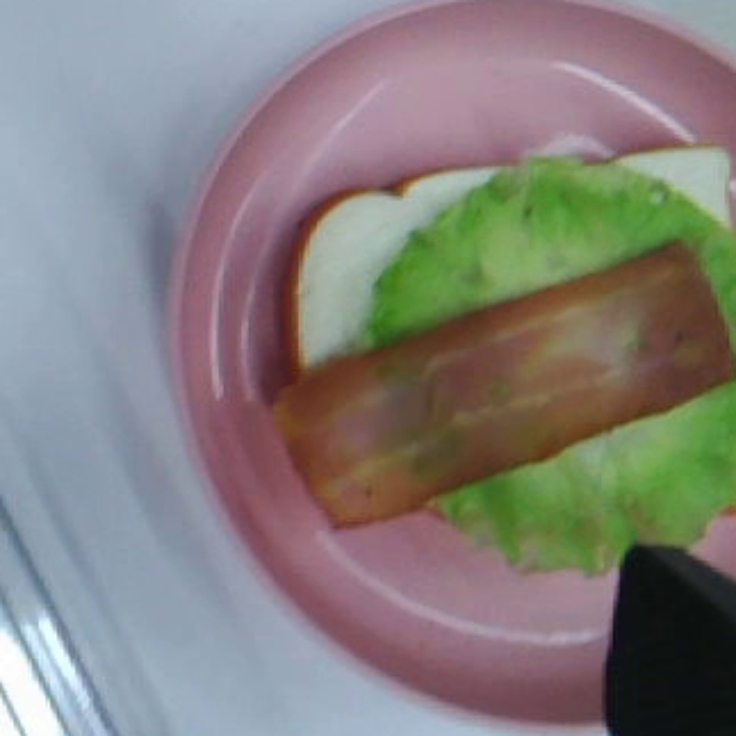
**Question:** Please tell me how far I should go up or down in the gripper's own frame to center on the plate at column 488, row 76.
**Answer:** Looks like 1.0 in up.

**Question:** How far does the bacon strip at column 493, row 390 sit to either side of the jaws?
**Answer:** It's 2.8 in to the right.

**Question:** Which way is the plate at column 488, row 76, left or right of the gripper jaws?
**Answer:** Confirmed: right.

